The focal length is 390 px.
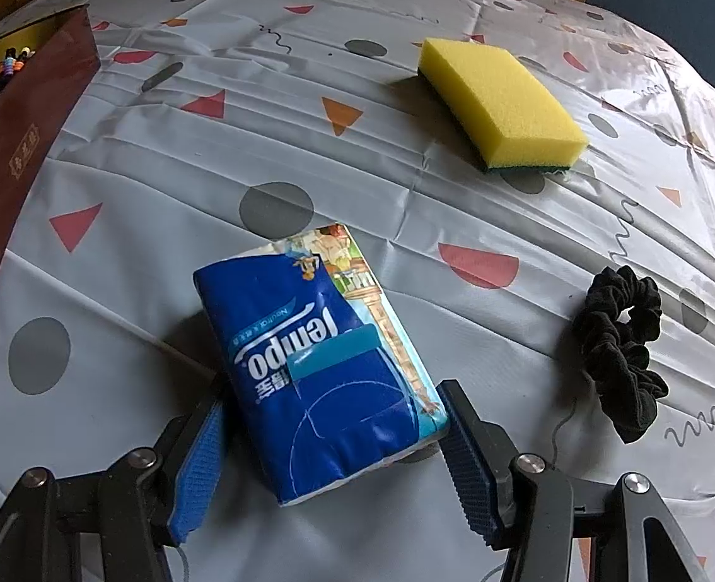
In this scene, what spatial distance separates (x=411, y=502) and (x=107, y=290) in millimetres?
130

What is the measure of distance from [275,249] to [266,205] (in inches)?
1.99

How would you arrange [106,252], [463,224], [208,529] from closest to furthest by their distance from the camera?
[208,529] < [106,252] < [463,224]

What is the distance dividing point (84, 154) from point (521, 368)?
9.02 inches

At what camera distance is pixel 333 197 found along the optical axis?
163 millimetres

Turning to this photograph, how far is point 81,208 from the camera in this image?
139mm

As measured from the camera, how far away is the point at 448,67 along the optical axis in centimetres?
19.1

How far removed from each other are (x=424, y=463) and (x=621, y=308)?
105 mm

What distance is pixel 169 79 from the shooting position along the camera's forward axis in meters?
0.195

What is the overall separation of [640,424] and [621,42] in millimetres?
516

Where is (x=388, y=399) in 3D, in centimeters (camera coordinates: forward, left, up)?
(9.8, -0.8, -2.8)

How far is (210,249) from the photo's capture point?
0.460 ft

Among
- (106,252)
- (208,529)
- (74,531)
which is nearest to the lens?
(74,531)

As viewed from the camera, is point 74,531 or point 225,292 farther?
point 225,292

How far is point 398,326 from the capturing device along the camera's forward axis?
11.2 centimetres

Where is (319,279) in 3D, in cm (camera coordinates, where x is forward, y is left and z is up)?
(10.9, 1.1, 0.3)

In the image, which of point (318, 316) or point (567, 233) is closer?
point (318, 316)

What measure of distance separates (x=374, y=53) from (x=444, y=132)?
9.6cm

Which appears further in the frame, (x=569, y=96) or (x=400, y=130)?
(x=569, y=96)

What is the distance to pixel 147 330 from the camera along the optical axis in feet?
0.393

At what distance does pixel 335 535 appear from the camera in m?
0.100

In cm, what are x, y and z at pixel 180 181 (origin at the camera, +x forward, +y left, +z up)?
(15.4, 7.8, 4.8)

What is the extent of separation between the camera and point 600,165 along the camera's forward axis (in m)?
0.217
